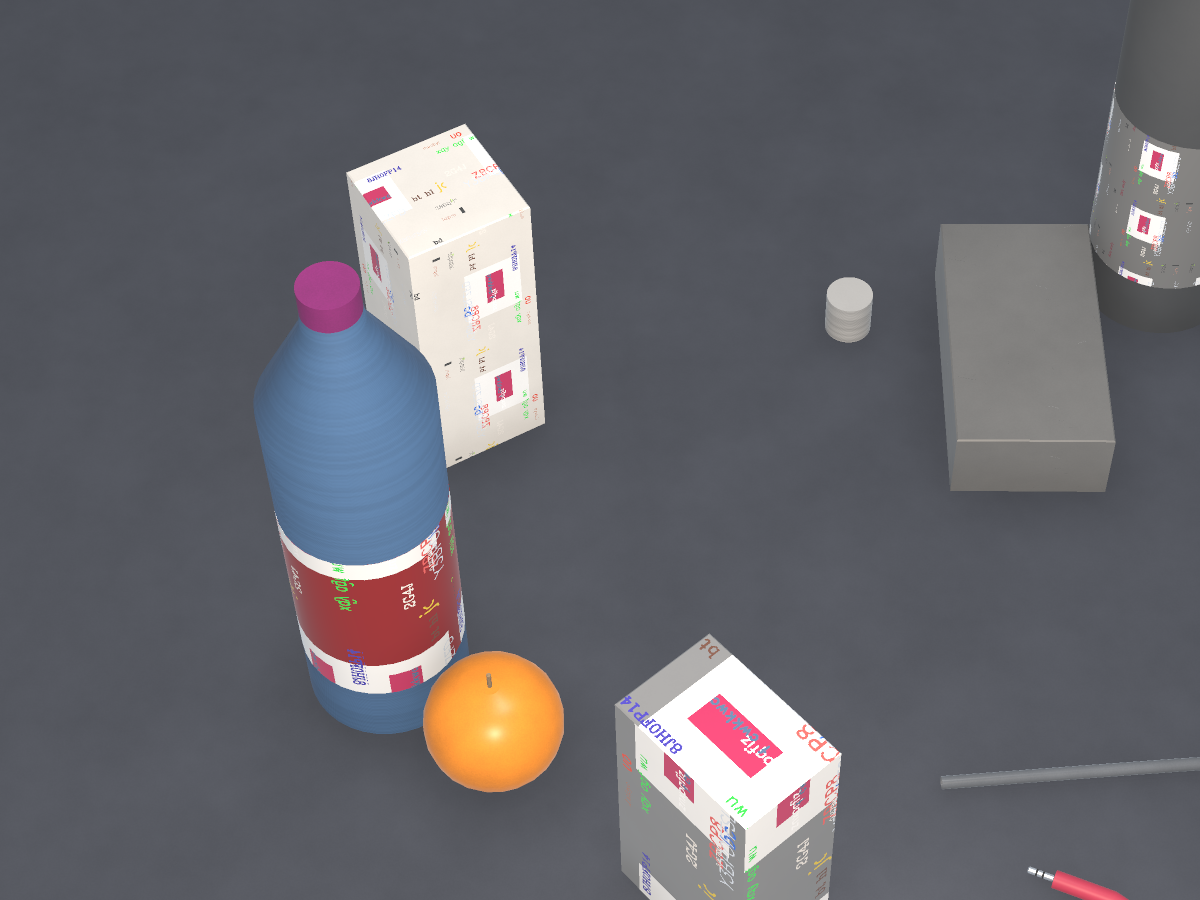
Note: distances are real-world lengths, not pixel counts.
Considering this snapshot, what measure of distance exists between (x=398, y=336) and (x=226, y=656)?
11.10 inches

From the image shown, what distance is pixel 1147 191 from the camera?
1.437 metres

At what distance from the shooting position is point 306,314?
114.1cm

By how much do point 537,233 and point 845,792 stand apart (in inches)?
17.39

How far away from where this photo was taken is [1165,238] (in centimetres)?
145.8

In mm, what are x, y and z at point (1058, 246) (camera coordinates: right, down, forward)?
(273, -121, 1504)

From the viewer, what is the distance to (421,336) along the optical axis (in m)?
1.376

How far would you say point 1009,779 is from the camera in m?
1.325

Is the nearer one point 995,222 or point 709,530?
point 709,530

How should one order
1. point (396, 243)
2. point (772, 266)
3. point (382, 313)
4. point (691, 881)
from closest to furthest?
point (691, 881), point (396, 243), point (382, 313), point (772, 266)

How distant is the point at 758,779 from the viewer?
1.151m

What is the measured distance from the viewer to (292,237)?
5.218 feet

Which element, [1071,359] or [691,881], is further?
[1071,359]

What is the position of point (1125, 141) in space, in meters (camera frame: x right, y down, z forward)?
(0.298, -0.175, 1.428)

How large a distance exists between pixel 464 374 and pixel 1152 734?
1.395 ft

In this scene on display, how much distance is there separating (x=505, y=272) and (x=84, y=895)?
398 millimetres

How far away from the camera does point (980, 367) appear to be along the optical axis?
4.748ft
